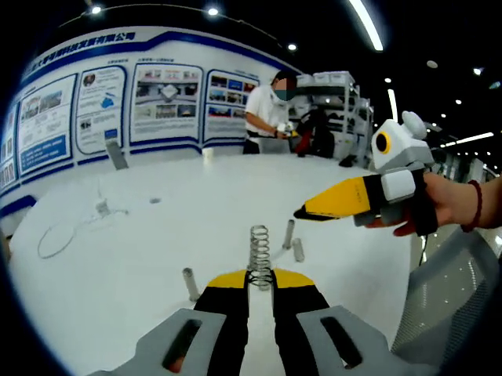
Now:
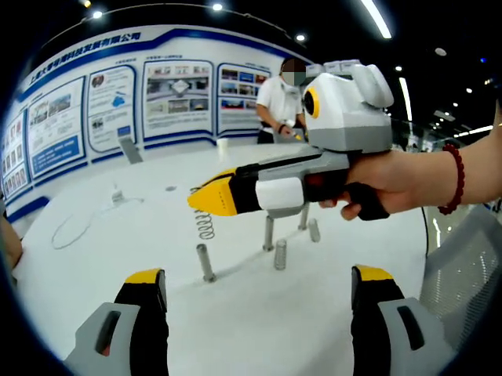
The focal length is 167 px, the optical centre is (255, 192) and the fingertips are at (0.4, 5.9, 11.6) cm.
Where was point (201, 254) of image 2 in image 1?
[187, 278]
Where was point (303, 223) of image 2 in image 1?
[287, 242]
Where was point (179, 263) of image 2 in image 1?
[164, 283]
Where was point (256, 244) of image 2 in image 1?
[240, 263]
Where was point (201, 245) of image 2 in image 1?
[188, 269]
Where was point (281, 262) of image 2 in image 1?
[266, 283]
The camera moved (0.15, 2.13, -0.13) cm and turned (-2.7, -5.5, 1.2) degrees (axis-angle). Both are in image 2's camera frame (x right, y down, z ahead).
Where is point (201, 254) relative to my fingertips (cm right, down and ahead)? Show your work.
Match in image 1: (187, 278)
Lens distortion: too large to triangulate
Depth ≈ 16.3 cm
Right of the camera ≈ -5.8 cm
Down from the camera ≈ 6.7 cm
Offset = (right, down, depth) - fingertips = (-5.8, 6.7, 16.3) - (0.4, 5.9, 11.6) = (-6.2, 0.8, 4.7) cm
Between the fingers? no
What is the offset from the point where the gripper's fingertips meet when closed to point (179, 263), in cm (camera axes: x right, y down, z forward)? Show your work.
Match in image 1: (164, 283)
Lens distortion: too large to triangulate
Depth ≈ 20.7 cm
Right of the camera ≈ -11.0 cm
Down from the camera ≈ 10.4 cm
Offset = (right, down, depth) - fingertips = (-11.0, 10.4, 20.7) - (0.4, 5.9, 11.6) = (-11.4, 4.5, 9.1) cm
Between the fingers? no
